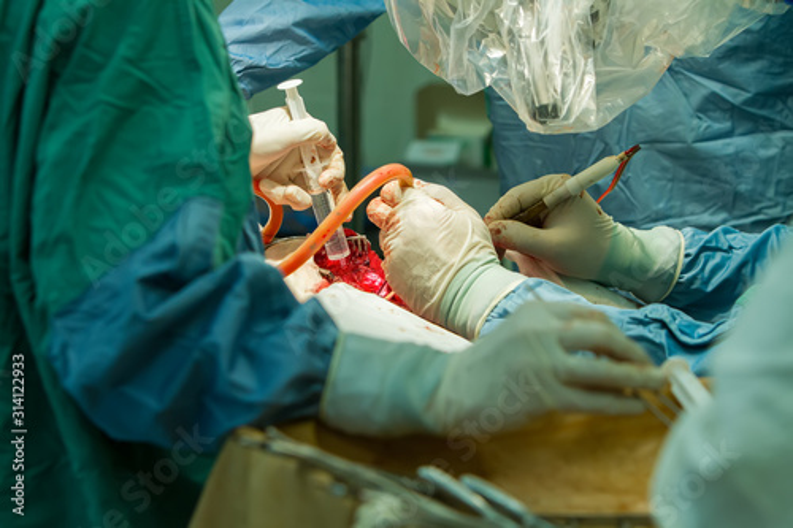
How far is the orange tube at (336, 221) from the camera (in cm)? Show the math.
Endpoints: (275, 265), (407, 167)
Physical size: about 12.2 cm
Size in the image = sqrt((407 - 275)^2 + (265 - 167)^2) = 164 px
Focal length: about 2110 px
Depth = focal length * physical size / size in the image = 2110 * 12.2 / 164 = 157.0 cm
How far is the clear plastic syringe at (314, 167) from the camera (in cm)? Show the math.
Endpoints: (287, 80), (339, 259)
Physical size: about 14.3 cm
Size in the image = sqrt((339 - 287)^2 + (259 - 80)^2) = 186 px
Depth = focal length * physical size / size in the image = 2110 * 14.3 / 186 = 162.2 cm
